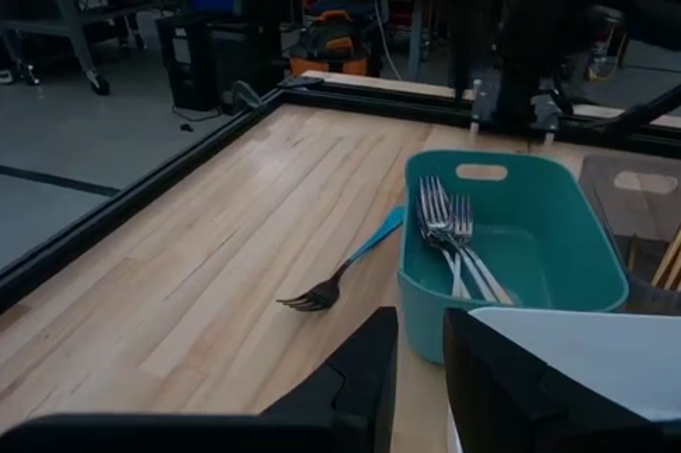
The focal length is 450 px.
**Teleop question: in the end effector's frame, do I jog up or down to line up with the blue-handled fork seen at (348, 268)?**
Down.

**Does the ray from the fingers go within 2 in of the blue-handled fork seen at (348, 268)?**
No.

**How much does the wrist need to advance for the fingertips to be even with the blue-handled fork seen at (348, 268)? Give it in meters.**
0.283 m.

